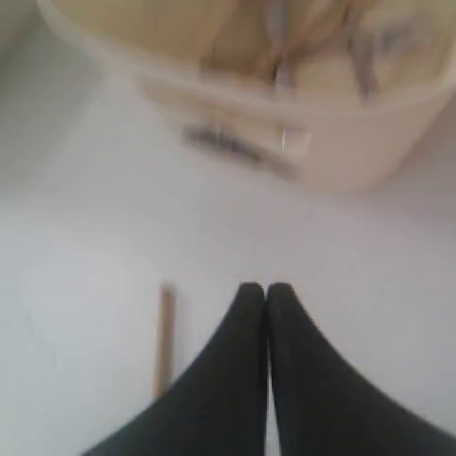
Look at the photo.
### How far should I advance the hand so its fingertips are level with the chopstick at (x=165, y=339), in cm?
12.6 cm

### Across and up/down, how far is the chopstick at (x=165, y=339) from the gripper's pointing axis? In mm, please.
left: 50 mm, then down: 94 mm

